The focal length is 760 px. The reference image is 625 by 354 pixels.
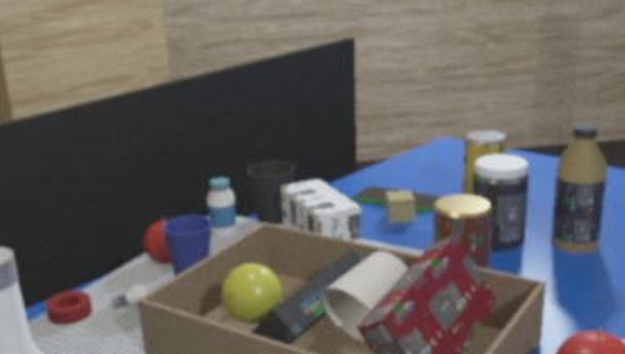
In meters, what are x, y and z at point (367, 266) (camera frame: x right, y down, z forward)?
(0.058, 0.097, 0.834)

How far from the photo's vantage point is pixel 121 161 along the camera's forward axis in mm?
1375

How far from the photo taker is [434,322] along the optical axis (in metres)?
0.782

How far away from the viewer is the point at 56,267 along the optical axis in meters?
1.312

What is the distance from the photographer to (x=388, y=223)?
4.103ft

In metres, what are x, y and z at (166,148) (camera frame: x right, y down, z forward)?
(-0.281, -0.055, 1.447)

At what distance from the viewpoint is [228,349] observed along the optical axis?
0.805m

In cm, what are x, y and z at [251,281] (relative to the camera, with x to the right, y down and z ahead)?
(-6.9, 11.7, 85.4)

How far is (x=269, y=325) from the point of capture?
81.8cm

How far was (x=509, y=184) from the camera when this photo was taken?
43.22 inches

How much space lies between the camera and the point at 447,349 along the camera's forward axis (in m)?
0.779

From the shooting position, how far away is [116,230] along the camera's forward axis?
139.6cm
